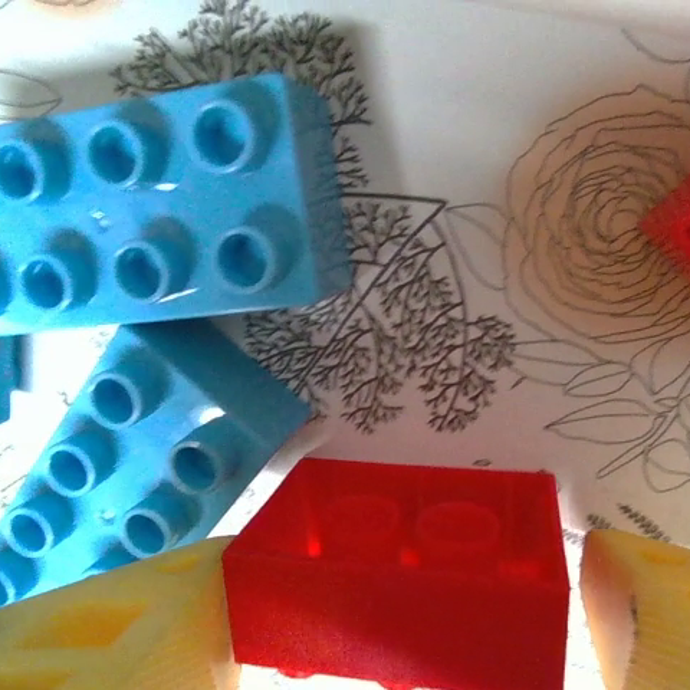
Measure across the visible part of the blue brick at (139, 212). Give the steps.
True span ≈ 3.1 cm
Edges: (127, 101), (152, 321)
Span in the image = √((152 − 127)² + (321 − 101)²) = 221 px
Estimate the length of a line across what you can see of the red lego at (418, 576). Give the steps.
True span ≈ 4.8 cm
Edges: (222, 565), (568, 586)
Span in the image = √((568 − 222)² + (586 − 565)²) = 347 px
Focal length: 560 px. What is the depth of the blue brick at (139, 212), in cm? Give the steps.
Distance from the camera = focal length × true span / span in the image = 560 × 3.1 / 221 = 7.9 cm
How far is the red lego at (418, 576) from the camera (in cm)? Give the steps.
Distance from the camera = focal length × true span / span in the image = 560 × 4.8 / 347 = 7.7 cm
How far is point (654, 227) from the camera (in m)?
0.076
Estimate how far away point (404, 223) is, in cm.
9.4
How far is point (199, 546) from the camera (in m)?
0.084
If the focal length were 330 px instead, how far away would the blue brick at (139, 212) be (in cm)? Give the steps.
Distance from the camera = focal length × true span / span in the image = 330 × 3.1 / 221 = 4.6 cm
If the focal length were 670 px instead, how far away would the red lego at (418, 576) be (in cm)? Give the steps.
Distance from the camera = focal length × true span / span in the image = 670 × 4.8 / 347 = 9.3 cm
